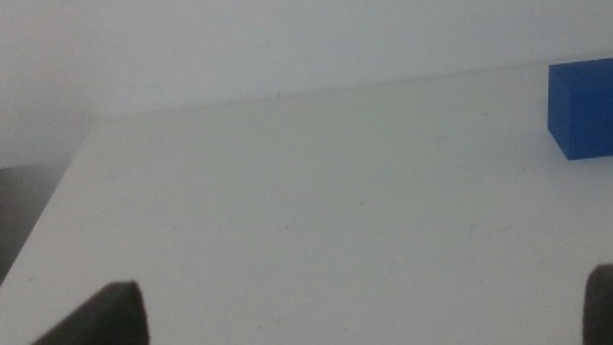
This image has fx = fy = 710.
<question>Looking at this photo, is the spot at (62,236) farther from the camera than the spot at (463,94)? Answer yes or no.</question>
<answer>No</answer>
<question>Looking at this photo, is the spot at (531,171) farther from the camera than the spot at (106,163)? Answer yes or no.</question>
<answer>No</answer>
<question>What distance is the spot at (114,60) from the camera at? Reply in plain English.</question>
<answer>The spot at (114,60) lies at roughly 0.652 meters from the camera.</answer>
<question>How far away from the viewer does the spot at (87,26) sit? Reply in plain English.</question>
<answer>The z-distance from the camera to the spot at (87,26) is 0.636 meters.</answer>
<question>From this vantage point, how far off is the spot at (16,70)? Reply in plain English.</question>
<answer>The depth at the spot at (16,70) is 0.659 meters.</answer>
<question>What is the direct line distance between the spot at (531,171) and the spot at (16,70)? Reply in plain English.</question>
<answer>Going straight from the spot at (531,171) to the spot at (16,70) covers 0.458 meters.</answer>
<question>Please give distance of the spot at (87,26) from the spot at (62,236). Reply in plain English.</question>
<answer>distance from the spot at (87,26) to the spot at (62,236) is roughly 0.213 meters</answer>
